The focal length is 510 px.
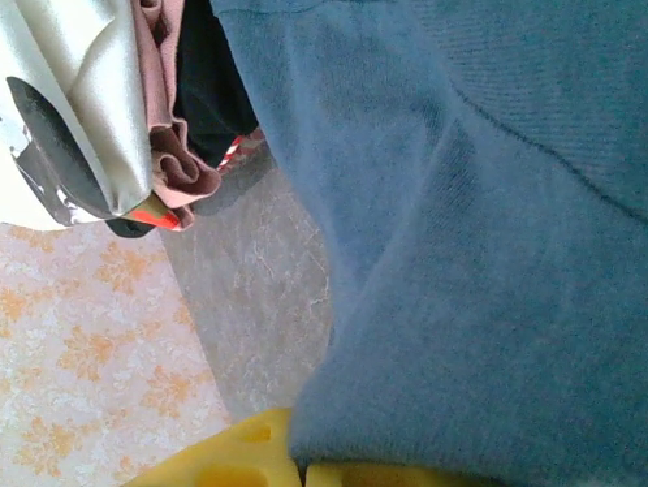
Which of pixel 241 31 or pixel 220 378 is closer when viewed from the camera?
pixel 241 31

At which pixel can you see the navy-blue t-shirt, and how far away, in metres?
(484, 235), 0.095 metres

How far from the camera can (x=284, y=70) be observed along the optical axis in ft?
0.530

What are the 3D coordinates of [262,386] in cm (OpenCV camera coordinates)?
(-4.3, 9.8, 34.8)

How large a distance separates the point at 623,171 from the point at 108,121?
0.154 m

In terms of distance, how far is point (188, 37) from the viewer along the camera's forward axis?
0.172 meters

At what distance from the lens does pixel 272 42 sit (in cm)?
15.9

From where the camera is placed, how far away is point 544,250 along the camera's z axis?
0.297 ft

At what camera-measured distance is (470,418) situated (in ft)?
0.245

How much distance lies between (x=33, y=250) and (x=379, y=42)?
489 millimetres

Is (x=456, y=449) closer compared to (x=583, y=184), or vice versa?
(x=456, y=449)

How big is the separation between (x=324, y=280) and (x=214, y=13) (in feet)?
0.373

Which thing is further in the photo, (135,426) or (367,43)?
(135,426)

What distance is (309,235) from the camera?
22.0cm

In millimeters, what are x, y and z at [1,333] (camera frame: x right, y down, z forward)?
(-315, 88, 483)

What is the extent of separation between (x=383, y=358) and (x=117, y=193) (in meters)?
0.126

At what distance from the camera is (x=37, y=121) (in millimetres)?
161

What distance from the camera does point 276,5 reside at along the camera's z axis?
153 millimetres
